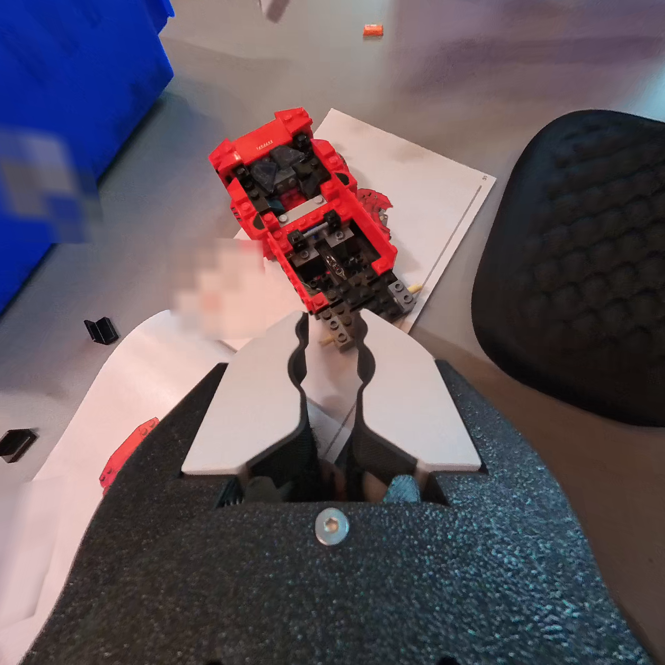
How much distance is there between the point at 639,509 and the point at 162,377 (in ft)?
0.796

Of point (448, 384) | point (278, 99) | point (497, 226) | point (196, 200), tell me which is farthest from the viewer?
point (278, 99)

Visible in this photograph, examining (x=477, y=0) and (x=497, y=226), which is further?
(x=477, y=0)

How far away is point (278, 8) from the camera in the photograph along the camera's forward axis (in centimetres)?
10.6

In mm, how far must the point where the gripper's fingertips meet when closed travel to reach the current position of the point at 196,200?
135

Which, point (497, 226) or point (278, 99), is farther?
point (278, 99)

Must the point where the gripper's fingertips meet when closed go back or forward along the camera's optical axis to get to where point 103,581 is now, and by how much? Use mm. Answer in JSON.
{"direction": "back", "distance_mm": 97}

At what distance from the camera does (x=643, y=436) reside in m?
0.139

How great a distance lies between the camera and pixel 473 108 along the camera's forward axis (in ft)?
0.661

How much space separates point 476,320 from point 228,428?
0.459ft

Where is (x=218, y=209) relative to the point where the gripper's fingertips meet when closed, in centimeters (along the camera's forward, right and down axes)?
(4.7, -7.8, -7.6)

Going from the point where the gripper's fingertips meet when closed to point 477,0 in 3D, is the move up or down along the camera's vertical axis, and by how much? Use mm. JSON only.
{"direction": "up", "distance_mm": 266}

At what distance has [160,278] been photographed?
179mm

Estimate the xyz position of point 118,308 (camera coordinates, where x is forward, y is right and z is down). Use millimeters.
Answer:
(175, -134, -15)

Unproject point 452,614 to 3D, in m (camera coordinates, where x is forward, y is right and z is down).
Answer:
(0.040, 0.017, 0.040)

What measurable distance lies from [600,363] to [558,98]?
0.196 m

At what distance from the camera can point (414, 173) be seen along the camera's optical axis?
188mm

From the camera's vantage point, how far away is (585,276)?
144 mm

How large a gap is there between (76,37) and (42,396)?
0.661ft

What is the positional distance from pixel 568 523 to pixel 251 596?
0.191 ft

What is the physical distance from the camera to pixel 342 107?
209 mm

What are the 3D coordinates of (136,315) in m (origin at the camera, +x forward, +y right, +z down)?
(0.173, -0.122, -0.010)

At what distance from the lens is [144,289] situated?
17.8 cm

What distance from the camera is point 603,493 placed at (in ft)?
0.438

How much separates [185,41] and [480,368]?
35.0cm

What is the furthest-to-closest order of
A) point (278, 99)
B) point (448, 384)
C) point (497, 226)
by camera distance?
point (278, 99), point (497, 226), point (448, 384)

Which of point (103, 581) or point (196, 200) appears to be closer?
point (103, 581)
